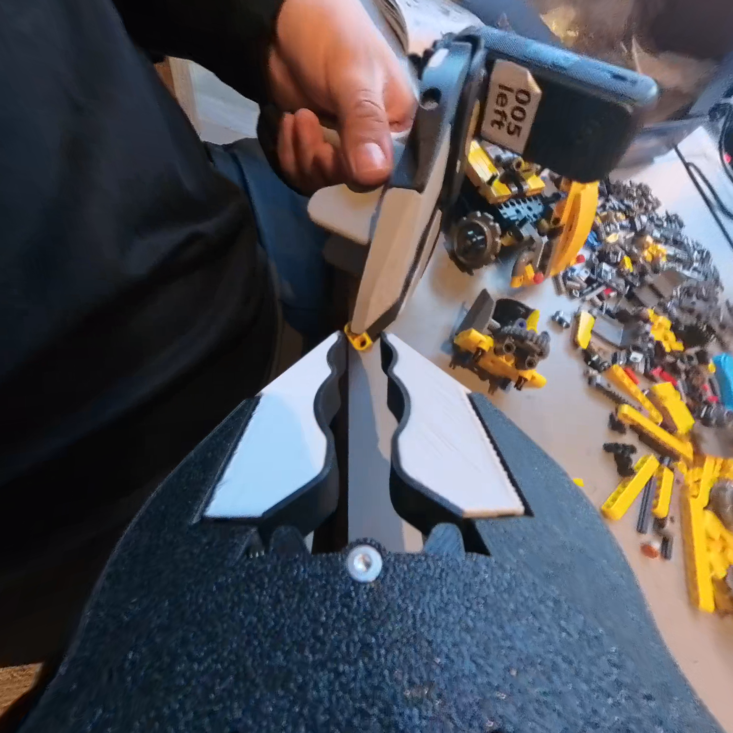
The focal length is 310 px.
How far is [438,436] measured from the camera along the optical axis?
0.081 meters

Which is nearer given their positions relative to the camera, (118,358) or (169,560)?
(169,560)

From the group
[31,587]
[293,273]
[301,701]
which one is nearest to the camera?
[301,701]

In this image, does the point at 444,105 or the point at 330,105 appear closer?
the point at 444,105

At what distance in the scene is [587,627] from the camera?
45mm

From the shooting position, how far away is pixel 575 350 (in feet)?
0.840

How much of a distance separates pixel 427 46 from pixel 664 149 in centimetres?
37.5

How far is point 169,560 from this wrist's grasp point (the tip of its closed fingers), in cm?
11.5

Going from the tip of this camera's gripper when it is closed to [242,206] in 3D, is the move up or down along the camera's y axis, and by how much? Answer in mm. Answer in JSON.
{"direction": "up", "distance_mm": 88}

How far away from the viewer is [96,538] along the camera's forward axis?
153mm

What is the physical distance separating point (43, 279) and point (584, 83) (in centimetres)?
23.6

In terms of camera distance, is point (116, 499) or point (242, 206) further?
point (242, 206)

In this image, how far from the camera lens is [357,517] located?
155mm

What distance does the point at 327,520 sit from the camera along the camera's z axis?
0.163 metres

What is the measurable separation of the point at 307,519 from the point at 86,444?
0.111 meters

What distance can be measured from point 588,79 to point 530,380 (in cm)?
15.0

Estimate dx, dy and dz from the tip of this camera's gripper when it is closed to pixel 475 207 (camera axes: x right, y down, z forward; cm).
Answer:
(8.7, -11.3, 9.3)

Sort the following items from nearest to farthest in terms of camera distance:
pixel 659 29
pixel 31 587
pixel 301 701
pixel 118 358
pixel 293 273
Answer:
pixel 301 701, pixel 118 358, pixel 31 587, pixel 293 273, pixel 659 29

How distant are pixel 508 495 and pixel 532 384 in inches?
5.71

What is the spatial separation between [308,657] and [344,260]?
169mm

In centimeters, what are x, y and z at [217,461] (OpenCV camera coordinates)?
(-3.6, 2.3, 7.4)

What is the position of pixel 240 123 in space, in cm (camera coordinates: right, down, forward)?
(-45.0, -86.9, 110.1)

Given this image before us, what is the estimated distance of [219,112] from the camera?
1.088 m

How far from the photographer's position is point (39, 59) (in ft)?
0.328

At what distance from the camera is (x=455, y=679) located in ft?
0.131

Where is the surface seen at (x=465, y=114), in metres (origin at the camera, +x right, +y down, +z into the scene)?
(0.047, -0.119, 0.146)

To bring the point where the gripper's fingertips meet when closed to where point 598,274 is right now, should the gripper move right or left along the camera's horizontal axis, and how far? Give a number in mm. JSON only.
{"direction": "right", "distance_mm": 226}
